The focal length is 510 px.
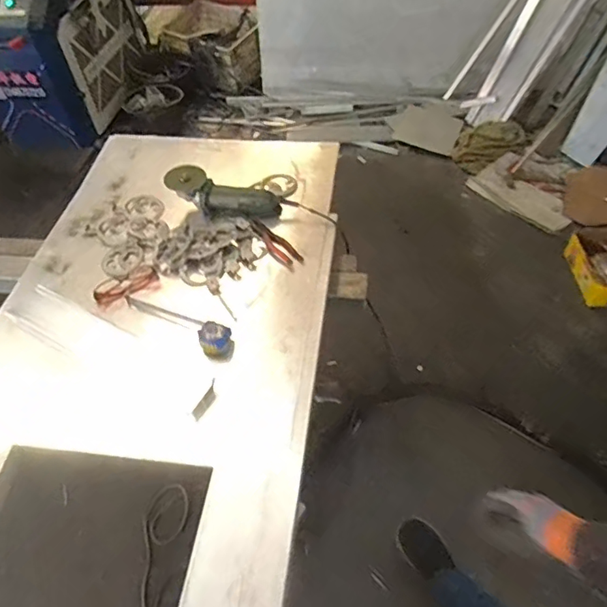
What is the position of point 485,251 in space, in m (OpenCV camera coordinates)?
(0.769, -0.220, 2.139)

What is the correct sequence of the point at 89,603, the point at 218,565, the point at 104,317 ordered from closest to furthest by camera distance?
the point at 218,565 < the point at 104,317 < the point at 89,603

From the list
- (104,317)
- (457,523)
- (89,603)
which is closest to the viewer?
(104,317)

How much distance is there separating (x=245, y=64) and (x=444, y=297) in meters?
1.646

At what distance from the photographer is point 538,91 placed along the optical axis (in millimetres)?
2527

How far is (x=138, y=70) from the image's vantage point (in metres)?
2.452

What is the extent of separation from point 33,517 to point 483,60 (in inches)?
99.95

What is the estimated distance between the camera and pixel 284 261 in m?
1.142

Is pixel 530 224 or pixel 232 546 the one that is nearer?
pixel 232 546

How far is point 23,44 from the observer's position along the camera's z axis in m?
2.053

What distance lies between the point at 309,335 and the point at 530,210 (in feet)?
5.038

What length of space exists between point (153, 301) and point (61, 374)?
0.232 meters

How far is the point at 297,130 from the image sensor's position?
262.1 centimetres

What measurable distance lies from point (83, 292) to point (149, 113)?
66.64 inches

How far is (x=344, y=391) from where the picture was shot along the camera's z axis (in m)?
1.644

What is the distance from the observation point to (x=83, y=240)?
1.227m

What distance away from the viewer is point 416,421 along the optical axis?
5.344ft

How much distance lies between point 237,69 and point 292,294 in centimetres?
197.5

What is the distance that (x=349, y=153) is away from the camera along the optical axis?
240.8 centimetres

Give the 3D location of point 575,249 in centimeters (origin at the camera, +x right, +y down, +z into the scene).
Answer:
(96.5, -19.1, 179.0)

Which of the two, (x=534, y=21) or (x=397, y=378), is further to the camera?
(x=534, y=21)

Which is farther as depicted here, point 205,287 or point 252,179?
point 252,179

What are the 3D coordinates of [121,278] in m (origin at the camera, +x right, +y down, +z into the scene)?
(-0.409, -0.056, 1.134)
